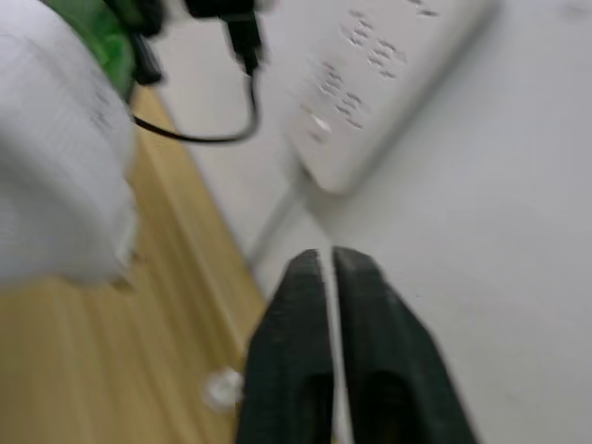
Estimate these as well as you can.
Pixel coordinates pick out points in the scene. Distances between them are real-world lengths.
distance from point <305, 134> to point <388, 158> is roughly 71 millimeters
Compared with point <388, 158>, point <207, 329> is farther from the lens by 70 millimeters.
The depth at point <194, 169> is 506 millimeters.
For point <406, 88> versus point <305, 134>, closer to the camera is point <406, 88>.
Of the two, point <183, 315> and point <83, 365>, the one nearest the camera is point <83, 365>.
